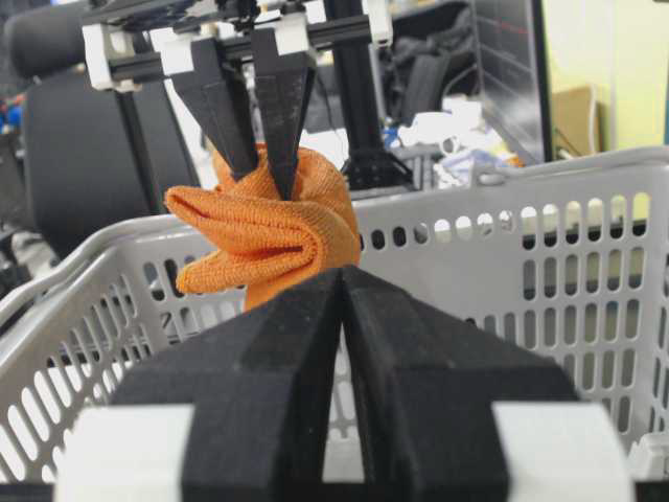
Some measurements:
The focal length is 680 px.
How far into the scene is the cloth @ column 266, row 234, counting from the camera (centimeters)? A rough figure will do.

I'd say 25 centimeters.

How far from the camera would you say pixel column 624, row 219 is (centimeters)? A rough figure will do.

That's 38 centimeters.

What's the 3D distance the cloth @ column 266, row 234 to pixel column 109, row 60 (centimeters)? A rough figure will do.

12 centimeters or so.

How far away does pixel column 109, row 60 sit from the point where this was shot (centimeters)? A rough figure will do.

I'd estimate 30 centimeters.

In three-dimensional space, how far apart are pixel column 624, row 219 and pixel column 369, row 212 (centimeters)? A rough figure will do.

About 14 centimeters.

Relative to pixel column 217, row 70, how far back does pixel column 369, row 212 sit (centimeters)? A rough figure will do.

I'd say 10 centimeters.

